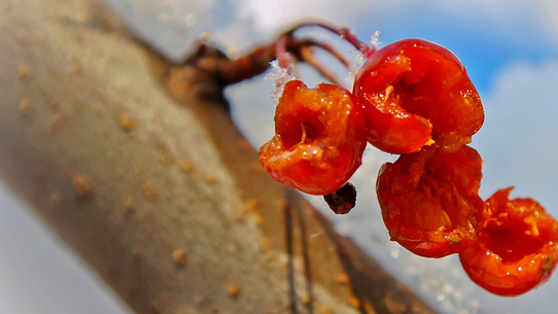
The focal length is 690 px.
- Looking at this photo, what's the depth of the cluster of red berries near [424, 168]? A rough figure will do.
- 5 centimetres
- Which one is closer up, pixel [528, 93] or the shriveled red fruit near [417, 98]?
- the shriveled red fruit near [417, 98]
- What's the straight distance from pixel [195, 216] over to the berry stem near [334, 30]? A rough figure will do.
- 2 centimetres
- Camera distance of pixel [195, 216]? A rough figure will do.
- 6 centimetres
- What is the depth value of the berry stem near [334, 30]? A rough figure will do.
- 5 centimetres
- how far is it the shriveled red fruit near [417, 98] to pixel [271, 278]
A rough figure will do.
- 2 centimetres
